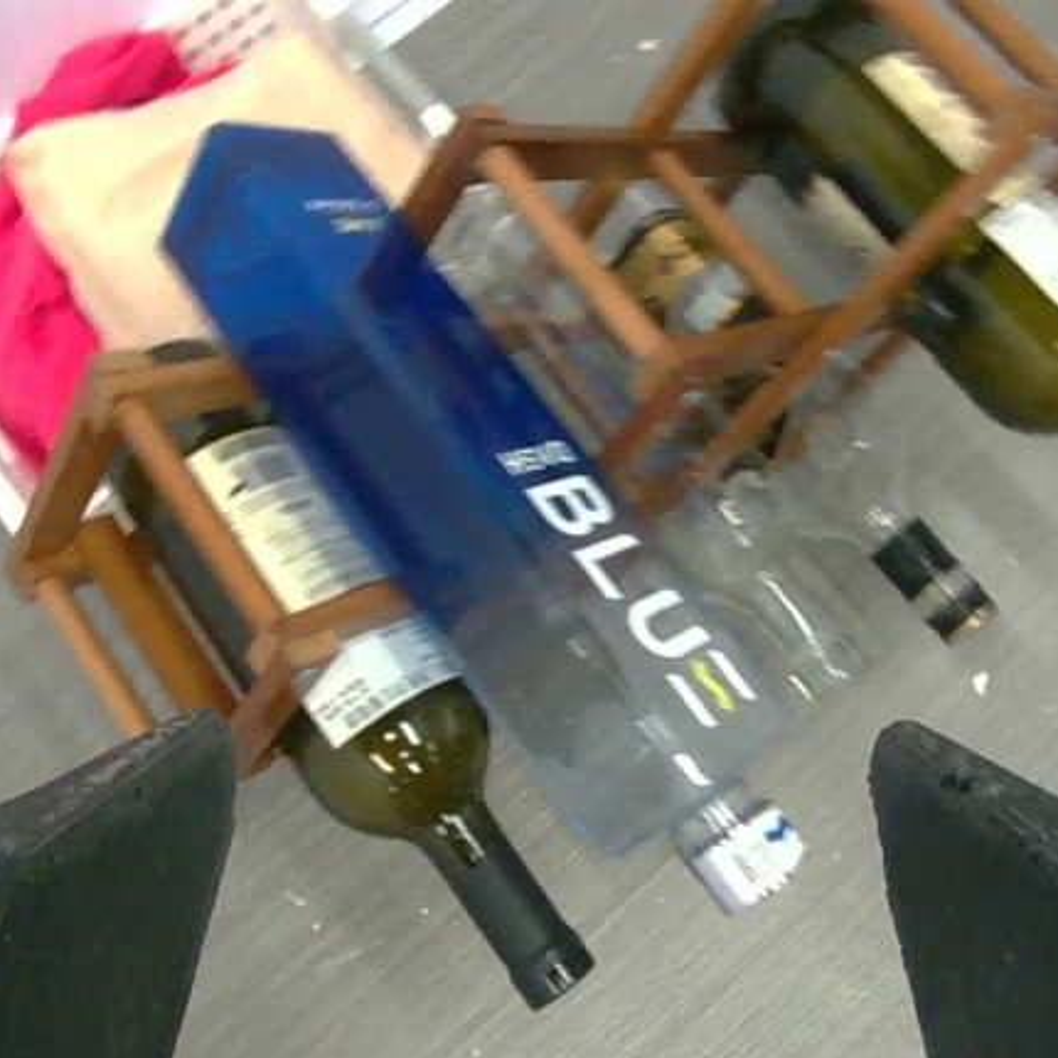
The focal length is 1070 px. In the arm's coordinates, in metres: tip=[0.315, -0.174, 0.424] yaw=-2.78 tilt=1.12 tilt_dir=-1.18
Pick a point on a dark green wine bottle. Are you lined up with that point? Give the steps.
Dark green wine bottle: at (387, 736)
Spot straight below the gripper: (592, 804)
Gap right in the image ≈ -0.075 m
Gap up in the image ≈ 0.027 m
Image right, in the arm's axes = (cos(yaw), sin(yaw)) = (cos(-2.78), sin(-2.78)) = (-0.935, -0.354)
Image up, in the arm's axes = (-sin(yaw), cos(yaw)) = (0.354, -0.935)
Move = gap right · image right + gap up · image up = -0.075 · (-0.935, -0.354) + 0.027 · (0.354, -0.935) = (0.080, 0.001) m
Goal = tip + move = (0.315, -0.174) + (0.080, 0.001) = (0.395, -0.173) m
Length of the move = √(0.080² + 0.001²) = 0.080 m
Lined up (within 0.02 m)? 0.080 ≥ 0.02, so no
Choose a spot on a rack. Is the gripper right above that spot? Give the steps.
Rack: at (1039, 109)
Spot straight below the gripper: (592, 804)
Gap right in the image ≈ 0.155 m
Gap up in the image ≈ 0.232 m
Image right, in the arm's axes = (cos(yaw), sin(yaw)) = (cos(-2.78), sin(-2.78)) = (-0.935, -0.354)
Image up, in the arm's axes = (-sin(yaw), cos(yaw)) = (0.354, -0.935)
Move = gap right · image right + gap up · image up = 0.155 · (-0.935, -0.354) + 0.232 · (0.354, -0.935) = (-0.063, -0.272) m
Goal = tip + move = (0.315, -0.174) + (-0.063, -0.272) = (0.252, -0.446) m
Length of the move = √((-0.063)² + (-0.272)²) = 0.279 m
Lined up (within 0.02 m)? 0.279 ≥ 0.02, so no
